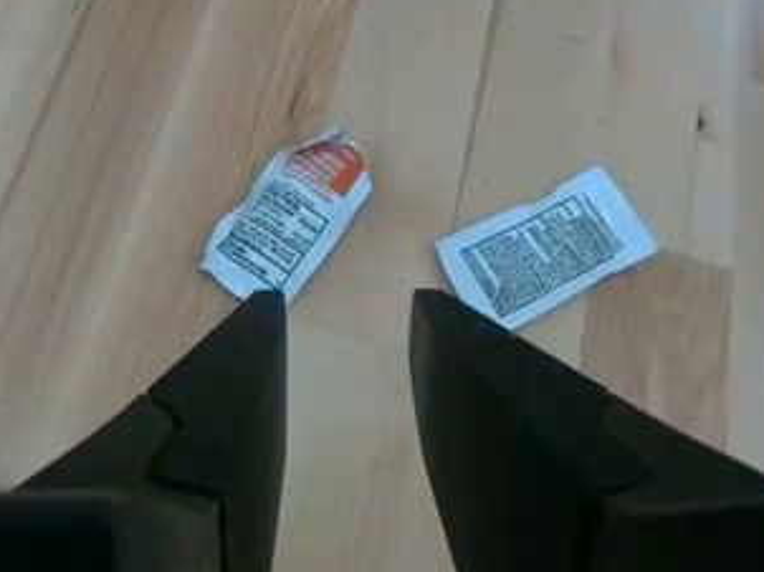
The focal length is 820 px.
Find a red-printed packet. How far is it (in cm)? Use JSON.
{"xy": [277, 236], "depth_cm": 22.1}
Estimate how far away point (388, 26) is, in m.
0.261
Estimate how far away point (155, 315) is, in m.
0.211
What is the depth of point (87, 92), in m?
0.232
